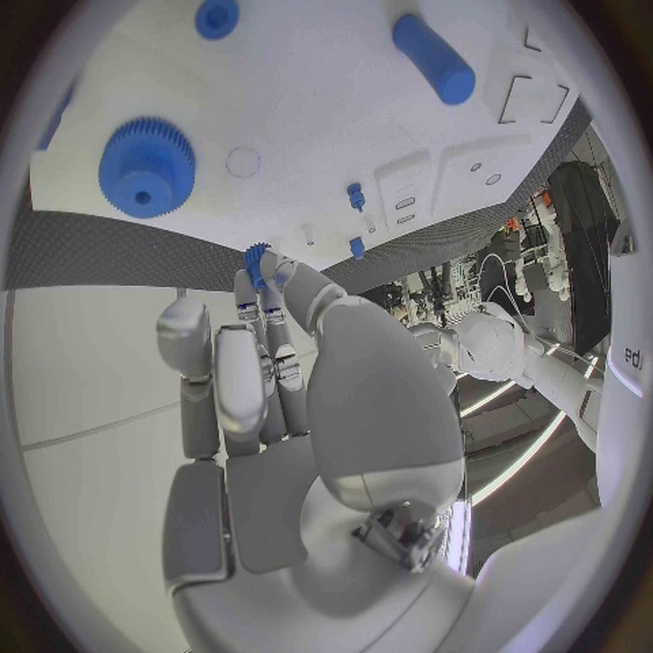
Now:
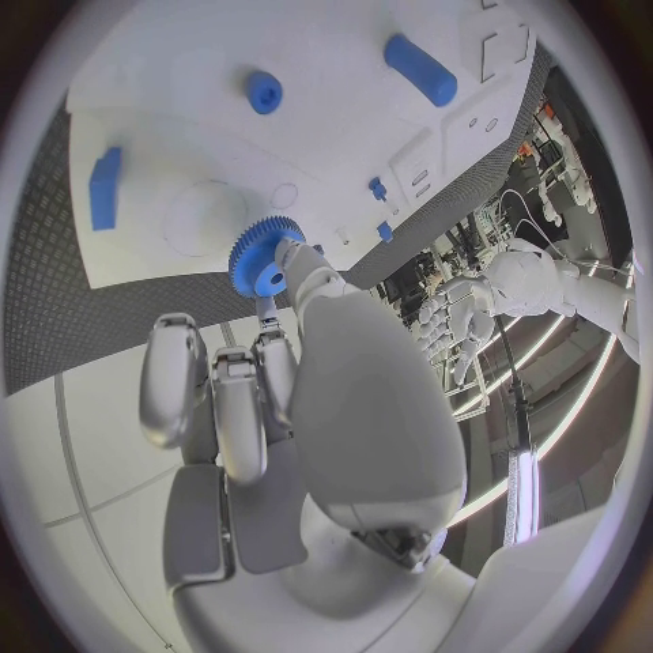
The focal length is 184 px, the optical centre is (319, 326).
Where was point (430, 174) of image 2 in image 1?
[417, 204]
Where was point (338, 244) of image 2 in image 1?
[301, 242]
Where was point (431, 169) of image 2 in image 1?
[420, 199]
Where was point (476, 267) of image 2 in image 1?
[441, 314]
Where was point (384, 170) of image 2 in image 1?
[367, 178]
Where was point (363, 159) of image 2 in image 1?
[346, 155]
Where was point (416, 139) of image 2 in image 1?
[411, 158]
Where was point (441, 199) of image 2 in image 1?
[422, 236]
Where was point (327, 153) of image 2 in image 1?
[302, 129]
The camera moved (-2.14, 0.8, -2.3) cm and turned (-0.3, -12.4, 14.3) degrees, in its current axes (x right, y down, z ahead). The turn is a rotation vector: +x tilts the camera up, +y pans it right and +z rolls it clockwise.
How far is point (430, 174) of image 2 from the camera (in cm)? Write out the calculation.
Same point in image 1: (417, 204)
Lens distortion: too large to triangulate
Estimated depth ≈ 18.6 cm
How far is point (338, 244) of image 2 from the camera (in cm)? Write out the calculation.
Same point in image 1: (301, 242)
Lens distortion: too large to triangulate
Estimated depth ≈ 26.1 cm
